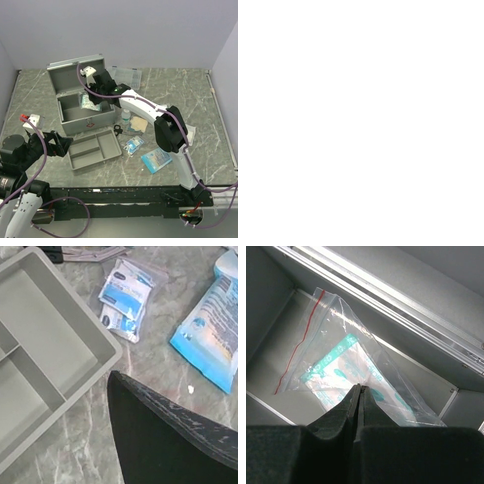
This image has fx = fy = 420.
Which is at a greater distance from the camera, the point at (142, 380) or the point at (195, 282)? Answer: point at (195, 282)
Which is at a greater distance from the camera, the point at (236, 249) or the point at (105, 360)? Answer: point at (236, 249)
Which is at a greater distance from the camera, the soft blue packet seen at (220, 318) or the point at (21, 413)? Answer: soft blue packet seen at (220, 318)
How far away does the point at (232, 302) sit from the point where this was shot? Report lengths in cm. Number only. Answer: 57.6
how far is it the soft blue packet seen at (220, 318) to the point at (105, 360)
Report lengths in cm. Number only. Answer: 18.4
